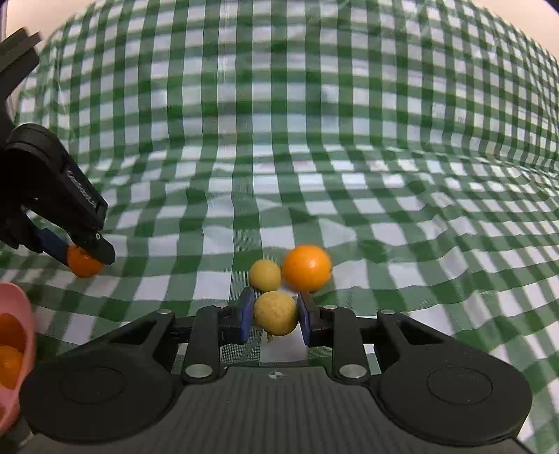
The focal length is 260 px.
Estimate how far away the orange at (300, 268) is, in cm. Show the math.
Real size: about 3.8 cm
Edge pixels: (282, 268), (331, 268)
Size in pixels = 331 - 282 = 49 px
Depth = focal length * real size / size in pixels = 260 * 3.8 / 49 = 20.2 cm
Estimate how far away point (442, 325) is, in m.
0.167
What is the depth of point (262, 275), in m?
0.205
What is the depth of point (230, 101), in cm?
40.6
